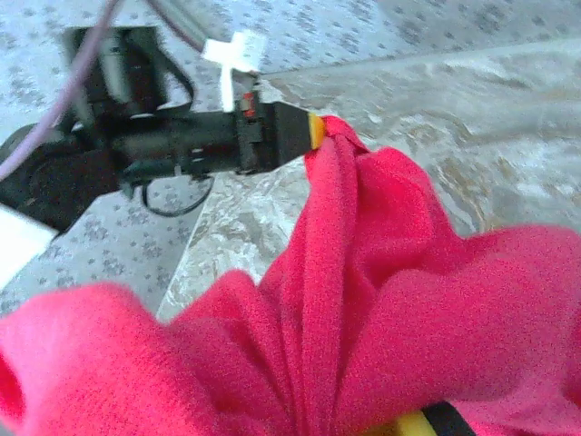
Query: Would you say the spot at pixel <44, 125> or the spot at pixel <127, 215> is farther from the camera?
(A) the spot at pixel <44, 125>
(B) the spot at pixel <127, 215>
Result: B
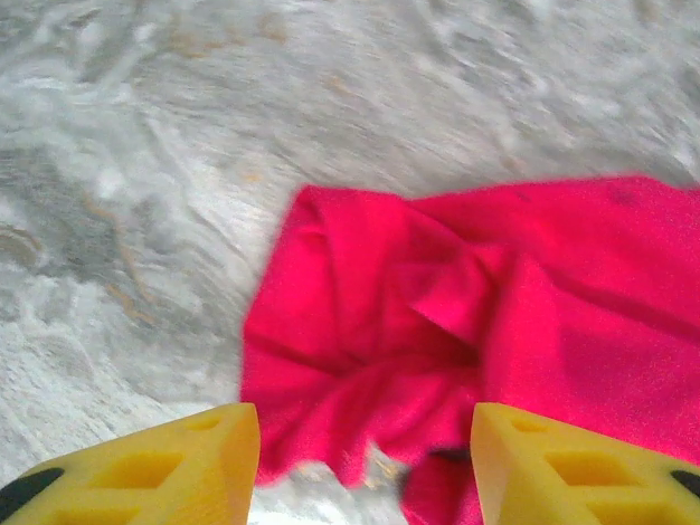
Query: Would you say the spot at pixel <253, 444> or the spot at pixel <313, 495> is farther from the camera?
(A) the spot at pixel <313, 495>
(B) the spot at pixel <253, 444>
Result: A
